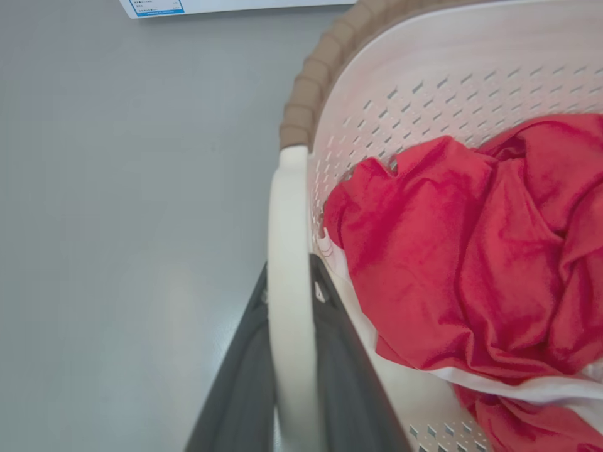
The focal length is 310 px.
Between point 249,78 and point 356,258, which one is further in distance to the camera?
point 249,78

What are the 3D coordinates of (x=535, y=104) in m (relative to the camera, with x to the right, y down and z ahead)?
(0.146, -0.076, 0.186)

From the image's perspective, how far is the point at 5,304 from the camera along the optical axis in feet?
1.265

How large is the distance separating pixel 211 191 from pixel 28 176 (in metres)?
0.255

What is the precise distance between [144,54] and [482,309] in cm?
52.5

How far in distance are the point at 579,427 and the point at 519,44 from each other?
19.4cm

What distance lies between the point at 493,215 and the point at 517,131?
0.200ft

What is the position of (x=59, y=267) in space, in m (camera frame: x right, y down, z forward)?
(-0.318, 0.055, 0.396)

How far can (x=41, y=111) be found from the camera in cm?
42.2

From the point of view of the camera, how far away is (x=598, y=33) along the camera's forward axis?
0.142m

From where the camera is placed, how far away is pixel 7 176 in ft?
1.341

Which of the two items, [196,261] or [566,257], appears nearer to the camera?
[566,257]

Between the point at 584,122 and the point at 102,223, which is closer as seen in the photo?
the point at 584,122

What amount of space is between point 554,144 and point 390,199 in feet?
0.366

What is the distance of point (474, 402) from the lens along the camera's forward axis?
7.45 inches

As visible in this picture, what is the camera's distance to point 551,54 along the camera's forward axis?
0.154 meters

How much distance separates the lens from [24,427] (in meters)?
0.365

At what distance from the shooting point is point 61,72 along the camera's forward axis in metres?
0.430

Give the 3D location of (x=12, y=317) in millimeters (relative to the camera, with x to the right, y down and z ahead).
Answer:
(-374, 120, 384)

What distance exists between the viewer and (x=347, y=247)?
0.202m

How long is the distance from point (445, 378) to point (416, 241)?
0.084 m
